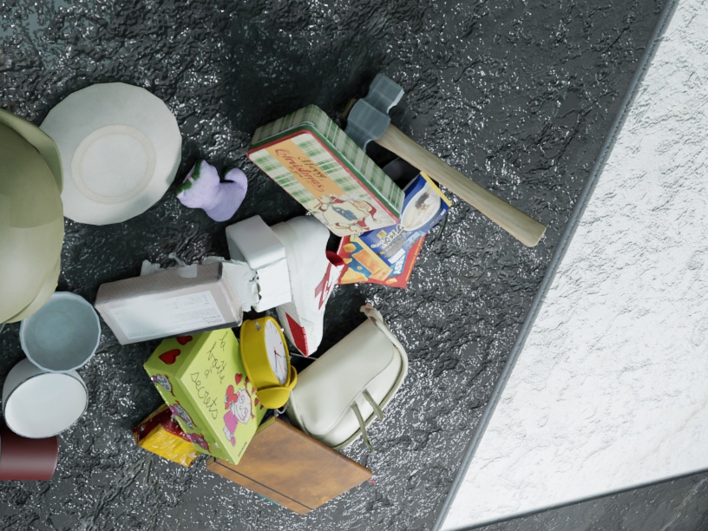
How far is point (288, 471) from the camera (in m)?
1.31
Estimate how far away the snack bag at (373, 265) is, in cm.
122.2
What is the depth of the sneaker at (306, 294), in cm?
118.2
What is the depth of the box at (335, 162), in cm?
104.6
